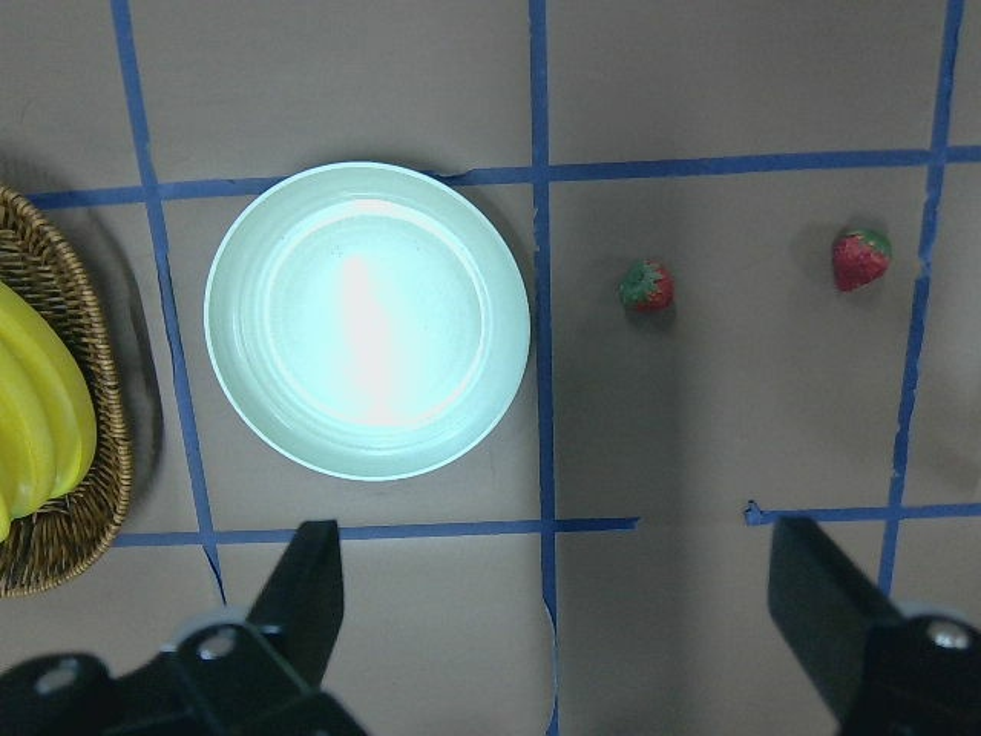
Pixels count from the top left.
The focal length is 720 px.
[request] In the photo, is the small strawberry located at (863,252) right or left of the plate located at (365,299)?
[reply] right
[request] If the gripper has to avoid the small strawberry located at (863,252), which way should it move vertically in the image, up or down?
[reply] down
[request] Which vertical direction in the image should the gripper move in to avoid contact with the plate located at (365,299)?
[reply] down
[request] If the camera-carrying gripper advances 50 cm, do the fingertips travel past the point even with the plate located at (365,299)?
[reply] yes
